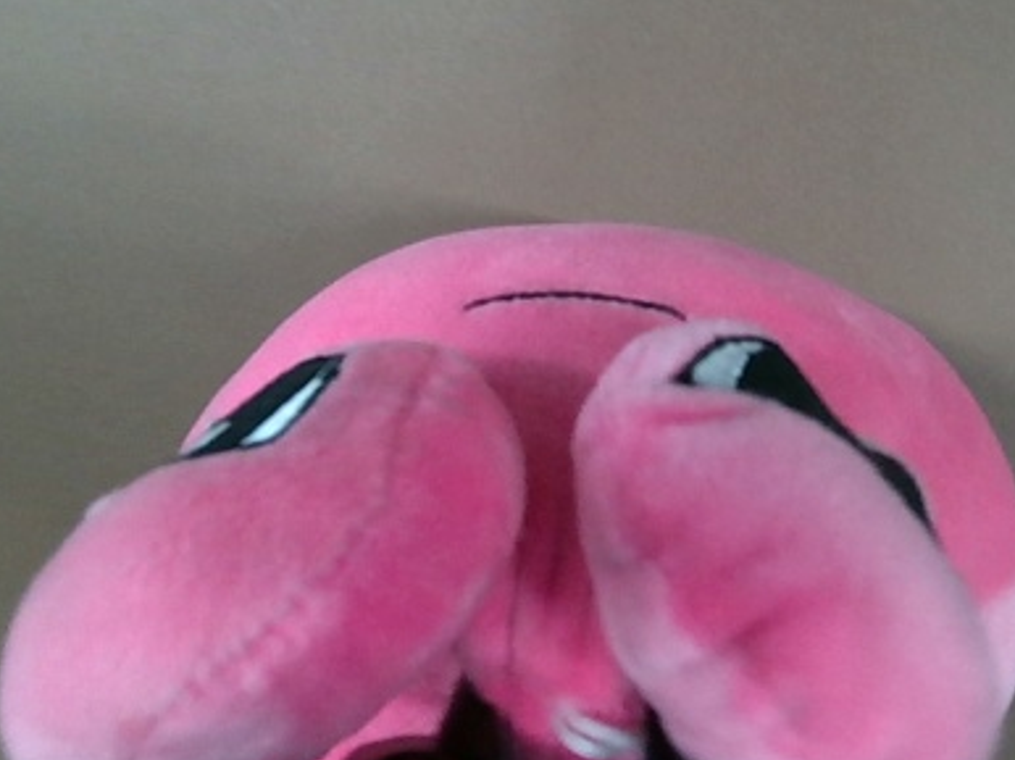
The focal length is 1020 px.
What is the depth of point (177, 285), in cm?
27.2
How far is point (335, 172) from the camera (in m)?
0.266
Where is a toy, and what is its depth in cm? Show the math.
Position in the image: (613, 477)
Endpoints: (185, 450), (993, 744)
Apparent span = sqrt((993 - 185)**2 + (744 - 450)**2) = 860 px
True span ~ 9.3 cm
Distance = focal length * true span / apparent span = 1020 * 9.3 / 860 = 11.0 cm
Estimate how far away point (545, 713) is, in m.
0.135
